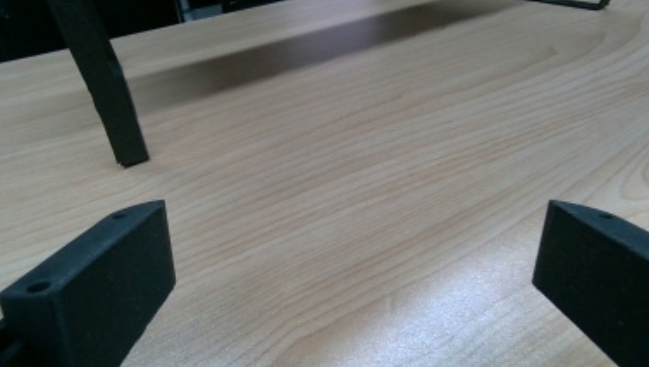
**Question:** The spot at (x=105, y=80) further away than the surface at (x=322, y=47)? (Y/N)
**Answer:** N.

**Question:** Tell me the distance from the camera to the surface at (x=238, y=233). Tell me briefly.
**Answer:** Its depth is about 21.0 centimeters.

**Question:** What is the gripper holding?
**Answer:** Nothing, its jaws are open and empty.

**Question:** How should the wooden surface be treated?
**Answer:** Keep the gripper tips from scraping it so the surface doesn't get scratched.

**Question:** Depth reading at the surface at (x=419, y=211)? Tell me briefly.
**Answer:** It's roughly 21.3 centimeters from the lens.

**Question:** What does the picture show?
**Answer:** Two black gripper fingers are open over a light wood-grain surface, with a black leg-like post standing at the upper left and part of another dark object at the top right.

